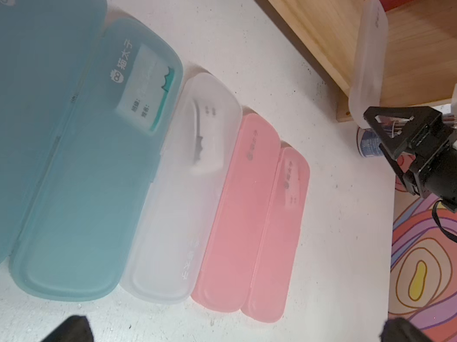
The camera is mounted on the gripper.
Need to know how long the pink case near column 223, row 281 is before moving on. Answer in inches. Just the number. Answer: 8.5
